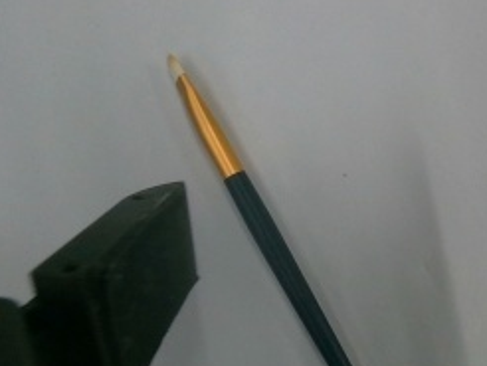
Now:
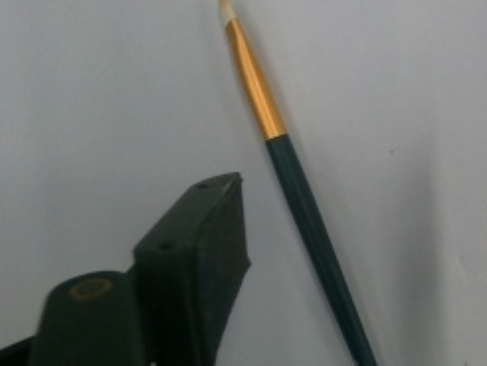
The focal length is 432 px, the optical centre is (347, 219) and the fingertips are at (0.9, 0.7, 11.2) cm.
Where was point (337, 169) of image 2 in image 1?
[297, 196]
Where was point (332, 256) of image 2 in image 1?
[300, 279]
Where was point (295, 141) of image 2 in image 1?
[253, 177]
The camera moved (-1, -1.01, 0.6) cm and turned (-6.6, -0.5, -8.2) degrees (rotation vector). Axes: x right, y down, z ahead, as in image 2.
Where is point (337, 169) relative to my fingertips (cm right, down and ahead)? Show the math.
Same point in image 1: (297, 196)
Lens distortion: small
With the camera's turn undone = (297, 196) rotated by (6.6, 0.5, 8.2) degrees = (308, 139)
Shift in y = 139 − 169 = -30 px
Pixels from centre = 139 − 219 = -80 px
Depth = (focal length × move down − pixels from centre × move ahead) ÷ shift = (432 × (-1.01) − (-80) × 0.6) ÷ (-30) = (-436.32 − (-48)) ÷ (-30) = -388.32 ÷ (-30) = 12.9 cm
Right of the camera = (x − centre x) × depth ÷ focal length = (337 − 347) × 12.9 ÷ 432 = -0.3 cm
Down from the camera = (y − centre y) × depth ÷ focal length = (169 − 219) × 12.9 ÷ 432 = -1.5 cm
From the fingertips = (right, down, depth) − fingertips = (-0.3, -1.5, 12.9) − (0.9, 0.7, 11.2) = (-1.2, -2.2, 1.7) cm
Between the fingers? no
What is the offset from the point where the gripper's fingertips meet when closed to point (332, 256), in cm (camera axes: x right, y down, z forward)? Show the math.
Same point in image 1: (300, 279)
Lens distortion: small
With the camera's turn undone = (300, 279) rotated by (6.6, 0.5, 8.2) degrees = (300, 222)
Shift in y = 222 − 256 = -34 px
Pixels from centre = 222 − 219 = 3 px
Depth = (focal length × move down − pixels from centre × move ahead) ÷ shift = (432 × (-1.01) − 3 × 0.6) ÷ (-34) = (-436.32 − 1.8) ÷ (-34) = -438.12 ÷ (-34) = 12.9 cm
Right of the camera = (x − centre x) × depth ÷ focal length = (332 − 347) × 12.9 ÷ 432 = -0.4 cm
Down from the camera = (y − centre y) × depth ÷ focal length = (256 − 219) × 12.9 ÷ 432 = 1.1 cm
From the fingertips = (right, down, depth) − fingertips = (-0.4, 1.1, 12.9) − (0.9, 0.7, 11.2) = (-1.3, 0.4, 1.7) cm
Between the fingers? maybe
